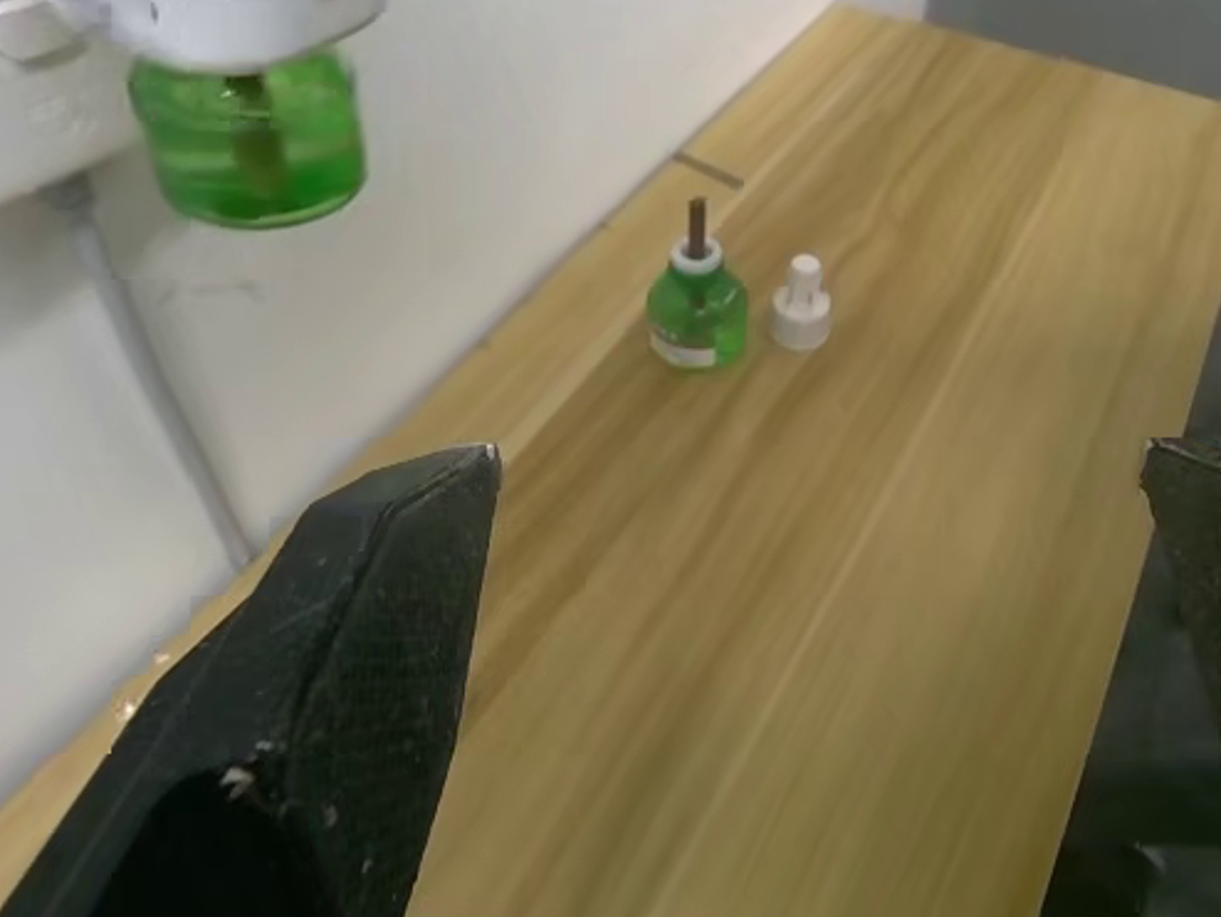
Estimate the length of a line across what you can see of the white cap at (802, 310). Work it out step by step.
Physical size ≈ 4.4 cm
Edges: (802, 255), (802, 352)
Size in pixels = 352 − 255 = 97 px
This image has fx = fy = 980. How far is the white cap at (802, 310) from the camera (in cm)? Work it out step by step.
Distance from the camera = focal length × physical size ÷ size in pixels = 980 × 4.4 ÷ 97 = 44.5 cm
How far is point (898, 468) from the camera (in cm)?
39.0
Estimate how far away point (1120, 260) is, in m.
0.49
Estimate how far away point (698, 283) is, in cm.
40.4
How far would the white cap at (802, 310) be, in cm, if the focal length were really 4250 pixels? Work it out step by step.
Distance from the camera = focal length × physical size ÷ size in pixels = 4250 × 4.4 ÷ 97 = 192.8 cm
